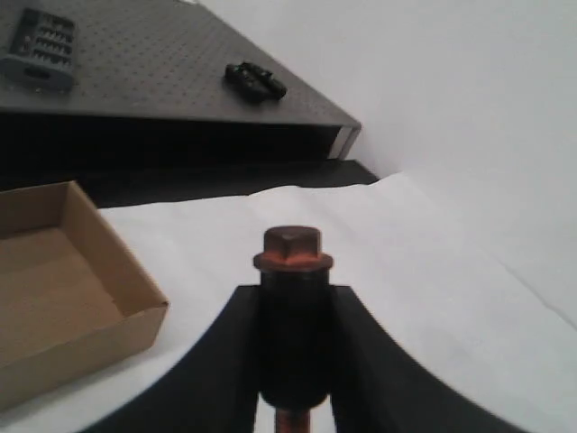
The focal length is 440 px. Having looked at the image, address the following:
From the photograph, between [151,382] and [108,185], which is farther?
[108,185]

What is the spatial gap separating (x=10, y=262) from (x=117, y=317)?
0.094m

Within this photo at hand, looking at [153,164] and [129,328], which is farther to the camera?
[153,164]

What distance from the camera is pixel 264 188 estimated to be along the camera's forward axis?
2.055ft

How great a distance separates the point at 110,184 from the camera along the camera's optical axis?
49.3cm

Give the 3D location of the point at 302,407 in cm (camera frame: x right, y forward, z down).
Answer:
(0.3, 10.4, 4.9)

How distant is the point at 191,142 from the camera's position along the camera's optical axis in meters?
0.589

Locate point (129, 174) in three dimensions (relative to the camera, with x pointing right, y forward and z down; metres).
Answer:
(-0.187, 0.524, -0.027)

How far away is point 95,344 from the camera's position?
28.5 centimetres

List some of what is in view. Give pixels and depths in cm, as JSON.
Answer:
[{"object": "sleeved bolt", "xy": [293, 258], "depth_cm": 10.6}]

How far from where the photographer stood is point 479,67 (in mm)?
711

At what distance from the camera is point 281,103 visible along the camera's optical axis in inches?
30.07

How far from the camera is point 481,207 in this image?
73.6cm

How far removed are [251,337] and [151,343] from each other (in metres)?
0.271

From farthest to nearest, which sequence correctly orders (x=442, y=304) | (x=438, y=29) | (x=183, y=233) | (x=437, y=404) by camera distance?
(x=438, y=29) → (x=442, y=304) → (x=183, y=233) → (x=437, y=404)

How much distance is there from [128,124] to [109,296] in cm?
22.6

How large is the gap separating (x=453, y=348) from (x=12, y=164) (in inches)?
19.61

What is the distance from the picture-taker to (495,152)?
0.712 m
